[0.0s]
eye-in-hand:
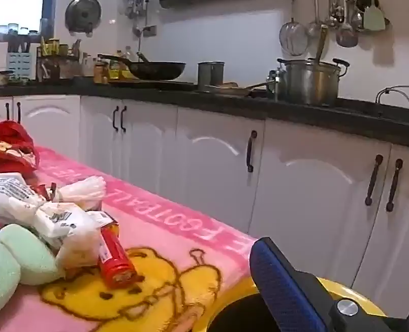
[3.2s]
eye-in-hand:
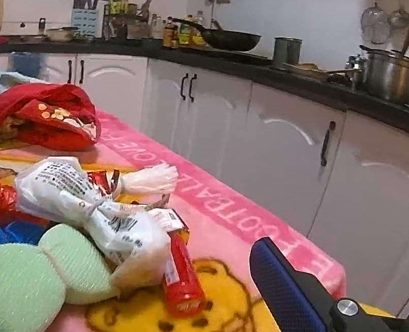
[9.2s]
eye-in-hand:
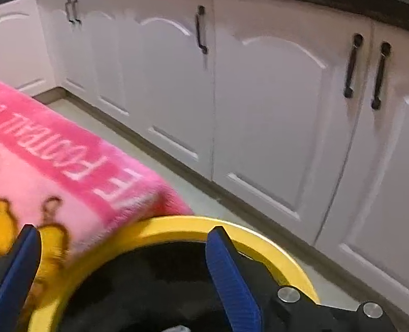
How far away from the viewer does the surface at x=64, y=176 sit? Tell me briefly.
Somewhere near 331 mm.

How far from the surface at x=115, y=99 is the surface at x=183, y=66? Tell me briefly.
approx 504 mm

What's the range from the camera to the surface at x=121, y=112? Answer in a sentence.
It's about 1269 mm away.

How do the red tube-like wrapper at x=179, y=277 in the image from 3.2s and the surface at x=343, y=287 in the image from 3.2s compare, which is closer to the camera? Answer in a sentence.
The red tube-like wrapper at x=179, y=277 in the image from 3.2s is closest.

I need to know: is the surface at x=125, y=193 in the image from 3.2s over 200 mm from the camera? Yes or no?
Yes

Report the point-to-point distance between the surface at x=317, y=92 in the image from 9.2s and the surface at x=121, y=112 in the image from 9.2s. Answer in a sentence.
I'd say 888 mm.

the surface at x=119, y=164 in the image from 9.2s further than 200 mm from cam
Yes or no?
Yes

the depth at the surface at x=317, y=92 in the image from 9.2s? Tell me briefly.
611 mm from the camera.

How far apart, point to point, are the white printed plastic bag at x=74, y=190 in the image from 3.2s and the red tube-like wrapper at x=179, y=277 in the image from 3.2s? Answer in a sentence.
They're about 123 mm apart.

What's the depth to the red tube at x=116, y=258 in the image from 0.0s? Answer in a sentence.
I'd say 307 mm.

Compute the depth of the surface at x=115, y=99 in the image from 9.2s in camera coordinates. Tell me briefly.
1255 mm from the camera.

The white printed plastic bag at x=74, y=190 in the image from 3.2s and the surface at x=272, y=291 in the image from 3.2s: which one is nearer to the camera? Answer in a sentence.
The surface at x=272, y=291 in the image from 3.2s is the nearer one.

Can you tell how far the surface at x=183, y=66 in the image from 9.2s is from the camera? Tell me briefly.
About 863 mm from the camera.

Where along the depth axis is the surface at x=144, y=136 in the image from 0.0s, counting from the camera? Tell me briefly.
1341 mm or so.

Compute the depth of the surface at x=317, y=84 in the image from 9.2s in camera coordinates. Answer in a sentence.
The camera is 601 mm from the surface at x=317, y=84 in the image from 9.2s.

